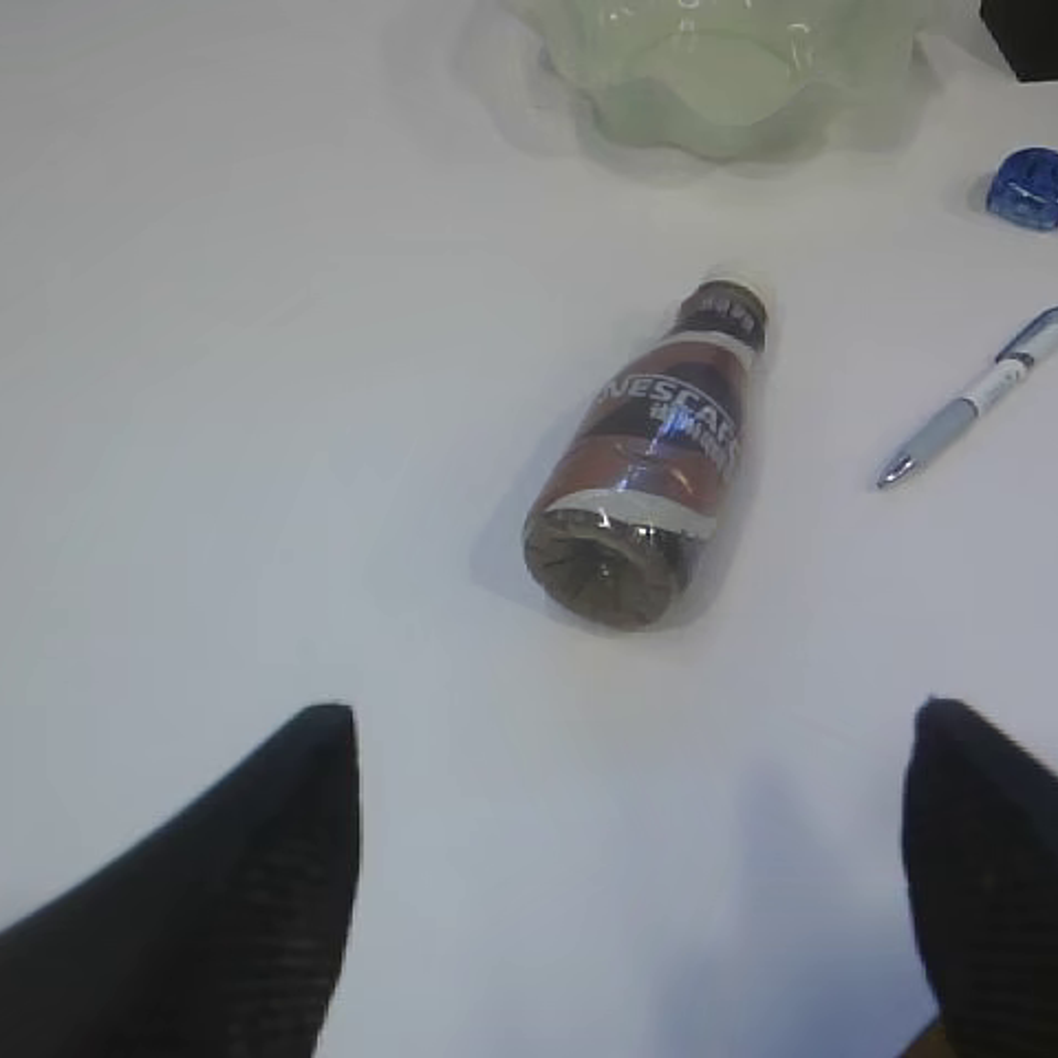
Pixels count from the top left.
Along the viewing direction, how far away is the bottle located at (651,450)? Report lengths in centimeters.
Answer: 34.8 cm.
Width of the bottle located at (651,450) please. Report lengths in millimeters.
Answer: 55 mm.
